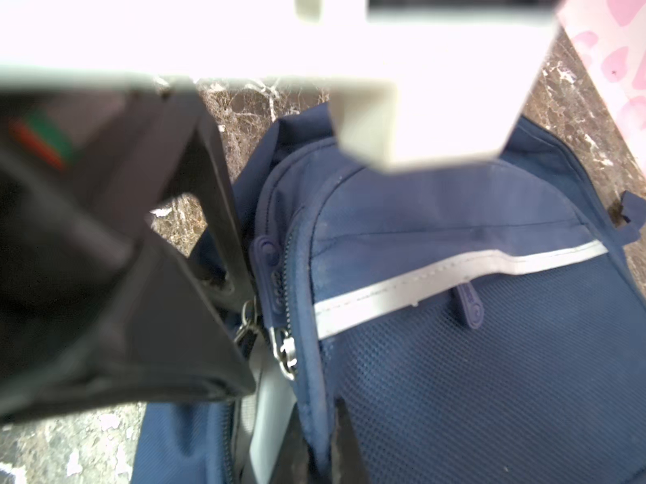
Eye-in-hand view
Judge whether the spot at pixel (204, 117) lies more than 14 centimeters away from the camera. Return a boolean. false
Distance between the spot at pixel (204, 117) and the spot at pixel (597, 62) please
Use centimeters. 55.9 centimeters
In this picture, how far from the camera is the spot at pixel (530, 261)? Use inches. 6.1 inches
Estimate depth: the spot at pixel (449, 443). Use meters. 0.108 meters
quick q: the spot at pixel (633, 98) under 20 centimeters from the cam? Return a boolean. false
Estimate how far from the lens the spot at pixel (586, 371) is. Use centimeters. 14.9 centimeters
